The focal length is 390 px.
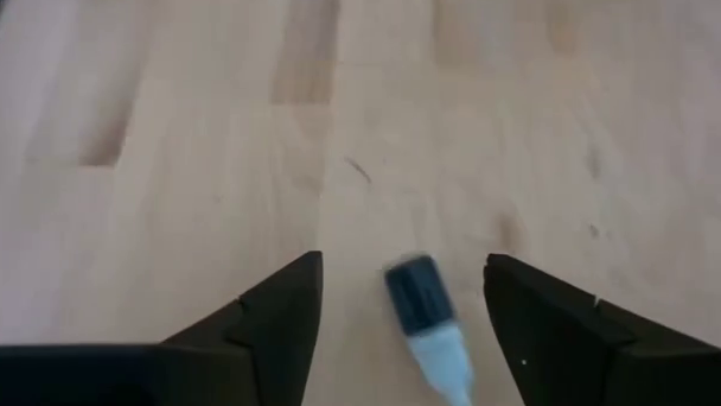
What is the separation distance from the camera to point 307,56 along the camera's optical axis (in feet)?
0.57

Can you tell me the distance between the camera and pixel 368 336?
0.14 meters

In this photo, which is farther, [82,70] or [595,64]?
[82,70]

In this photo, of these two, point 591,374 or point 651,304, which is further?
point 651,304

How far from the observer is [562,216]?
14.4 centimetres

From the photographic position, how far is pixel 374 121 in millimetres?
162

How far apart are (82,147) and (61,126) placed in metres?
0.02

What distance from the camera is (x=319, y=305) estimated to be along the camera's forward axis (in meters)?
0.10

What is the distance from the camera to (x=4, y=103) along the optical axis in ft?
0.61

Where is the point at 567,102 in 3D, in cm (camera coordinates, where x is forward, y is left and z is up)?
(15.5, -8.5, 4.1)

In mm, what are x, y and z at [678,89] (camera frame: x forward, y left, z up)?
(152, -129, 46)

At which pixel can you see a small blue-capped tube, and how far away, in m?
(425,329), 0.129 m

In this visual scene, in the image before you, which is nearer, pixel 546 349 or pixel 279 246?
pixel 546 349

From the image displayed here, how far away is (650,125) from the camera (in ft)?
0.49

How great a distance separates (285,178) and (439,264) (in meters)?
0.07

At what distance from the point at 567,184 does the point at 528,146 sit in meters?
0.02

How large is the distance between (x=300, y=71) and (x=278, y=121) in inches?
1.01

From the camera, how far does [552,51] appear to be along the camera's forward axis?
0.532 feet
